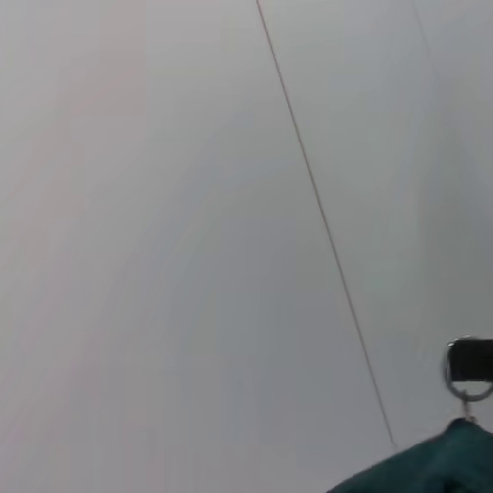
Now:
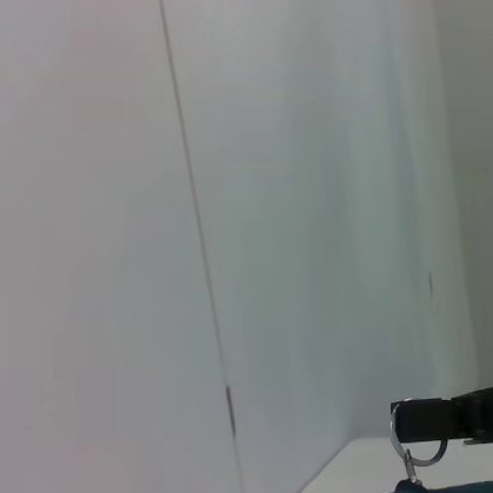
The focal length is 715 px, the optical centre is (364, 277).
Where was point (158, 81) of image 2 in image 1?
[309, 219]
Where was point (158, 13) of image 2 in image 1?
[304, 169]
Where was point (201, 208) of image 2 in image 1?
[358, 313]
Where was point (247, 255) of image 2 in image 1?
[409, 348]
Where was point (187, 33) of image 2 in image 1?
[331, 178]
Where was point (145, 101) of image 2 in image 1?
[299, 236]
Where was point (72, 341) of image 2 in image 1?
[254, 425]
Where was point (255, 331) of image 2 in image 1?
[426, 414]
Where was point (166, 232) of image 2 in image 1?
[328, 334]
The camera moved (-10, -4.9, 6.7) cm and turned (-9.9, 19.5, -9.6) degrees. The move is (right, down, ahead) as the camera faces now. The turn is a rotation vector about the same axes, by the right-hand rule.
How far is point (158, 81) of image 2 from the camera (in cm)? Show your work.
Same point in image 1: (309, 219)
Lens distortion: small
With the camera's turn undone = (309, 219) rotated by (9.9, -19.5, 9.6) degrees = (65, 48)
Shift in x = 65 - 158 = -93 px
Pixels from centre = 65 - 364 = -299 px
Depth = (focal length * move right - pixels from centre * move ahead) / shift = (715 * (-10) - (-299) * 6.7) / (-93) = (-7150 - (-2003.3)) / (-93) = -5146.7 / (-93) = 55.3 cm
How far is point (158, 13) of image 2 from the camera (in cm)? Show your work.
Same point in image 1: (304, 169)
Lens distortion: small
With the camera's turn undone = (304, 169) rotated by (9.9, -19.5, 9.6) degrees = (67, -11)
Shift in x = 67 - 158 = -91 px
Pixels from centre = 67 - 364 = -297 px
Depth = (focal length * move right - pixels from centre * move ahead) / shift = (715 * (-10) - (-297) * 6.7) / (-91) = (-7150 - (-1989.9)) / (-91) = -5160.1 / (-91) = 56.7 cm
